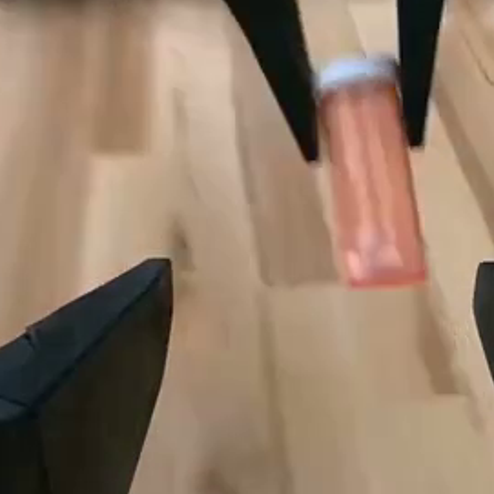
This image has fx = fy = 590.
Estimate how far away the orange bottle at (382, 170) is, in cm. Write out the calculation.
Actual span ~ 2.3 cm
Endpoints: (332, 178), (410, 166)
Span in pixels = sqrt((410 - 332)**2 + (178 - 166)**2) = 79 px
Depth = focal length * actual span / span in pixels = 590 * 2.3 / 79 = 17.2 cm
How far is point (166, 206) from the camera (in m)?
0.333
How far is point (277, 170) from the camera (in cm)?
35.3
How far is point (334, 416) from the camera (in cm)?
25.9
